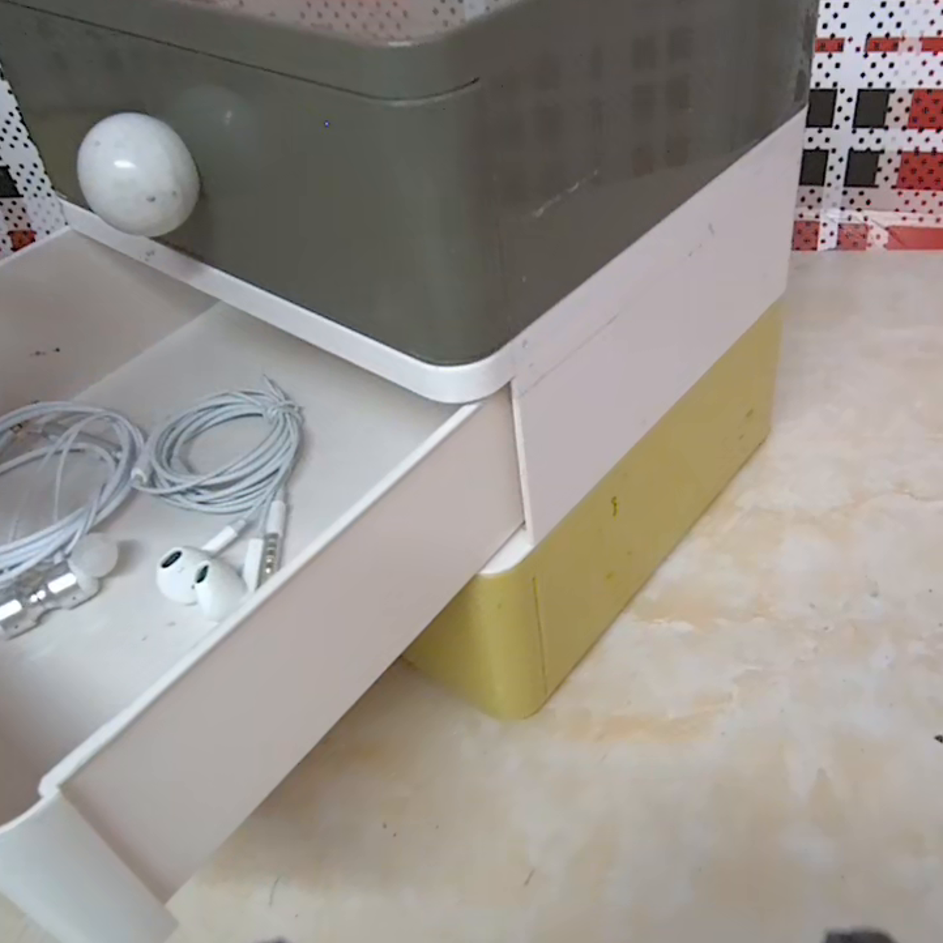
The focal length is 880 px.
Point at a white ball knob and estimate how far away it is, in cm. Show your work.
Pixel: (135, 158)
Edges: (81, 193), (190, 156)
Apparent span = √((190 − 81)² + (193 − 156)²) = 115 px
Real span ≈ 2.9 cm
Distance = focal length × real span ÷ apparent span = 880 × 2.9 ÷ 115 = 22.2 cm
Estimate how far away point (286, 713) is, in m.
0.21
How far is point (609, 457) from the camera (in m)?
0.29
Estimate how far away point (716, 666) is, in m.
0.33
